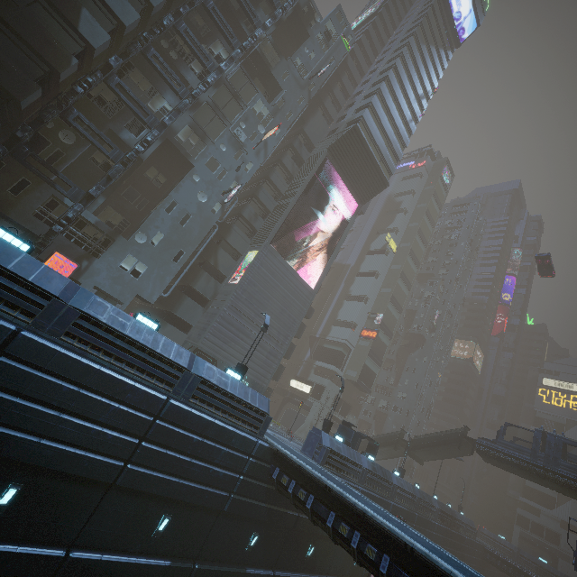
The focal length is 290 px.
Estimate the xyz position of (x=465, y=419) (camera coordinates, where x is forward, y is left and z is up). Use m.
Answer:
(79.94, -49.09, -36.35)

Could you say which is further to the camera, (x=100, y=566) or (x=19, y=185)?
(x=19, y=185)

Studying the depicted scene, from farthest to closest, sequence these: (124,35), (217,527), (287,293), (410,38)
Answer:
(410,38), (287,293), (124,35), (217,527)

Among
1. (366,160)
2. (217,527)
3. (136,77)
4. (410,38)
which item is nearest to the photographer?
(217,527)

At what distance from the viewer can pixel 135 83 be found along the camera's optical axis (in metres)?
23.0

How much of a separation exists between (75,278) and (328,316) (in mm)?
45105

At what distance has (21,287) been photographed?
995cm

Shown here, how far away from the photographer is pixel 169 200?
81.1 feet

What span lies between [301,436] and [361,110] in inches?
1864

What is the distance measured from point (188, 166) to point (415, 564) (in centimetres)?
2991

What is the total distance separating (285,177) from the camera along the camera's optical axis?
35.5m

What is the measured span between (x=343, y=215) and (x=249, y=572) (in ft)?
123

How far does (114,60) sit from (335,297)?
49.6m

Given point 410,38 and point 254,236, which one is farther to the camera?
point 410,38

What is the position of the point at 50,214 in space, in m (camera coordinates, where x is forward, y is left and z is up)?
(20.41, 16.87, 5.26)

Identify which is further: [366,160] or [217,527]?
[366,160]

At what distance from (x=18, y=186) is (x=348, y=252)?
5811 cm

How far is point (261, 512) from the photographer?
16.3 meters

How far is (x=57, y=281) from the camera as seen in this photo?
426 inches

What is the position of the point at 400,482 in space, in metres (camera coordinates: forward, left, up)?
(28.09, -10.93, -18.92)

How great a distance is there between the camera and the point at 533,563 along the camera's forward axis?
49031 millimetres

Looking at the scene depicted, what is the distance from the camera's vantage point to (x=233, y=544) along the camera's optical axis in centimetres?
1541

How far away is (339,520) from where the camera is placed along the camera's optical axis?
12781mm
